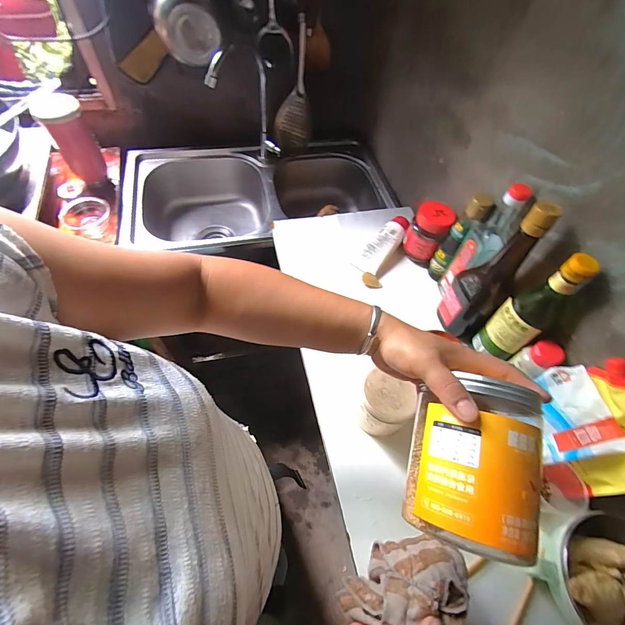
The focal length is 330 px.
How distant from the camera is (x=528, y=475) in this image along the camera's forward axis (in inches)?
9.18

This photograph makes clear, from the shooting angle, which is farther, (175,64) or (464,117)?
(175,64)

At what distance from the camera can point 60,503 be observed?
0.15 metres

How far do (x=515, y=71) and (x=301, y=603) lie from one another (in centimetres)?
137.7

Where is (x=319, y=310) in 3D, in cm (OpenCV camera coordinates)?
(0.7, -0.2, 31.3)

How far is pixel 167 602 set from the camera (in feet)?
0.54

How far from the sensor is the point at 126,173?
0.92 m

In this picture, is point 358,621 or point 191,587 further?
point 358,621

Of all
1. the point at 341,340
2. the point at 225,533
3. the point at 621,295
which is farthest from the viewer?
the point at 621,295

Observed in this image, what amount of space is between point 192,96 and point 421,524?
106.9cm

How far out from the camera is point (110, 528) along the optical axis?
6.16 inches

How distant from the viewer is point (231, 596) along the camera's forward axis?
0.19 m

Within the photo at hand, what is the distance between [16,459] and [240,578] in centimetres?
14.7

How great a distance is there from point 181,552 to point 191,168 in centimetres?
98.8

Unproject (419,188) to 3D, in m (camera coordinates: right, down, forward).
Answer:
(0.262, -0.302, 0.797)

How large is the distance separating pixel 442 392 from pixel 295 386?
41.93 inches

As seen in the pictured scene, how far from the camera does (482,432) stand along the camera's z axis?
0.783 feet

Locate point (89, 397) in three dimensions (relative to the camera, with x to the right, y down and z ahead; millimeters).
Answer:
(-118, 45, 172)

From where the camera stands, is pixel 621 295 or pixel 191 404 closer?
pixel 191 404

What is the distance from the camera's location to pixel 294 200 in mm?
1080

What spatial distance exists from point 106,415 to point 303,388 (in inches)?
44.55

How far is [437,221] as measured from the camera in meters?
0.66

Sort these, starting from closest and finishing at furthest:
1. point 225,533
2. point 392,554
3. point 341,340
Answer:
point 225,533, point 341,340, point 392,554
